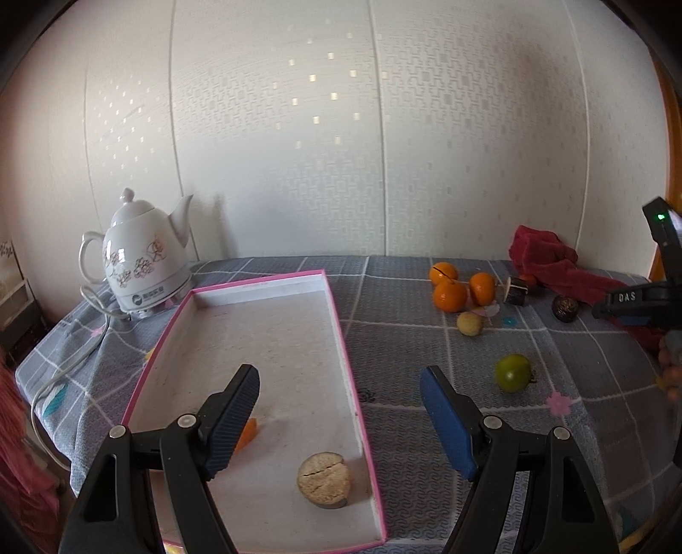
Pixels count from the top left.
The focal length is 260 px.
Give the range difference of the spot at (432, 188) relative to the spot at (227, 408). -> approx. 29.4 centimetres
Not the pixel distance, the real one: how far is the spot at (331, 469) from the spot at (380, 242)? -> approx. 37.3 centimetres
So which is further, the spot at (331, 469) or the spot at (455, 152)? -> the spot at (455, 152)
How far back from the lens is the spot at (530, 200)? -> approx. 33.9 centimetres
please estimate depth for the spot at (500, 241) -> approx. 39.0 centimetres
The spot at (380, 242) is how far from the camera? -> approx. 43.8 centimetres
Estimate, in the real 3D scene, the distance from the spot at (227, 408) to the spot at (530, 200). -> approx. 49.4 centimetres
Please compute the straight-line distance between the spot at (500, 241) and the spot at (432, 188). -> approx. 15.4 centimetres
